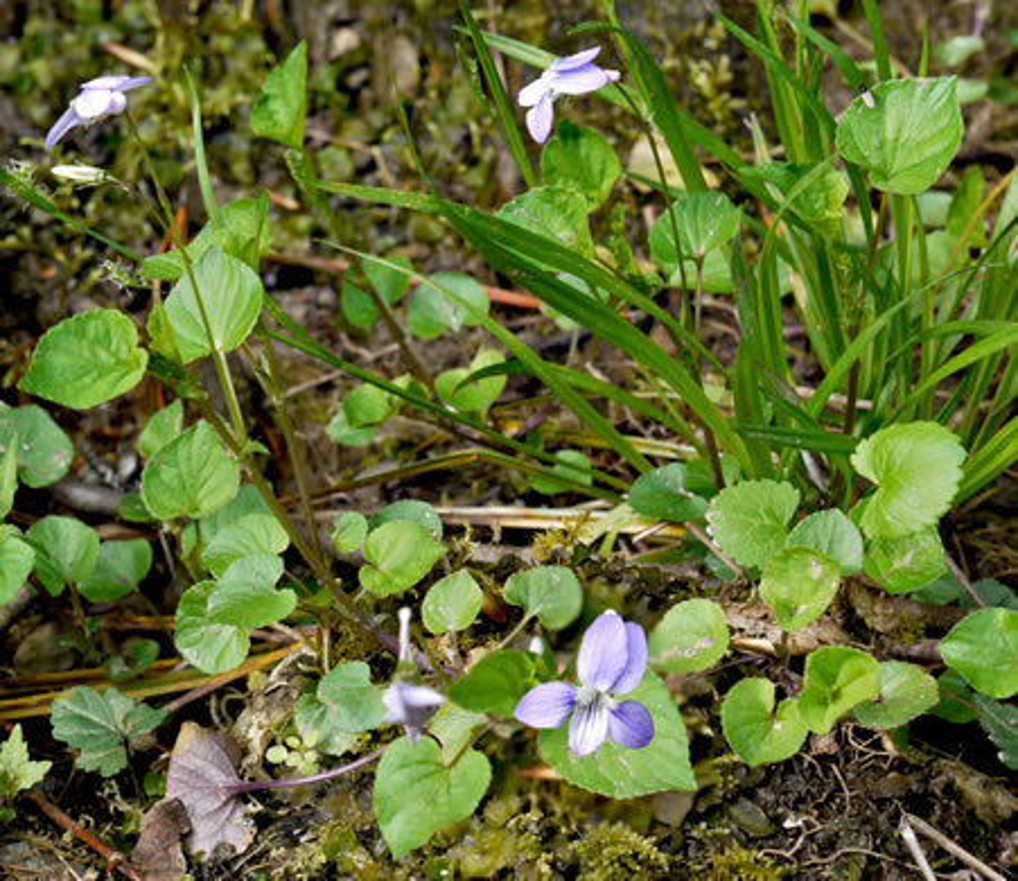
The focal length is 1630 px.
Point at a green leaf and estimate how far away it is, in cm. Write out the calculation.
Position in the image: (630, 762)
Edge pixels: (556, 769), (687, 739)
Apparent size = sqrt((687 - 556)**2 + (769 - 739)**2) = 134 px
Actual size ~ 2.0 cm
Distance = focal length * actual size / apparent size = 1630 * 2.0 / 134 = 24.3 cm
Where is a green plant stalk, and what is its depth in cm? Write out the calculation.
Position in the image: (197, 294)
Edge pixels: (129, 114), (242, 448)
Apparent size = sqrt((242 - 129)**2 + (448 - 114)**2) = 353 px
Actual size ~ 5.7 cm
Distance = focal length * actual size / apparent size = 1630 * 5.7 / 353 = 26.3 cm
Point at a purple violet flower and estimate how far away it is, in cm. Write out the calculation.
Position in the image: (597, 690)
Edge pixels: (569, 748), (639, 626)
Apparent size = sqrt((639 - 569)**2 + (748 - 626)**2) = 141 px
Actual size ~ 2.1 cm
Distance = focal length * actual size / apparent size = 1630 * 2.1 / 141 = 24.3 cm
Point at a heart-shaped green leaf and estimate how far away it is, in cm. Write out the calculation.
Position in the image: (425, 791)
Edge pixels: (380, 821), (484, 755)
Apparent size = sqrt((484 - 380)**2 + (821 - 755)**2) = 123 px
Actual size ~ 1.9 cm
Distance = focal length * actual size / apparent size = 1630 * 1.9 / 123 = 25.2 cm
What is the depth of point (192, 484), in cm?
28.2
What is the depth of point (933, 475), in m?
0.250
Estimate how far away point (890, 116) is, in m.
0.251
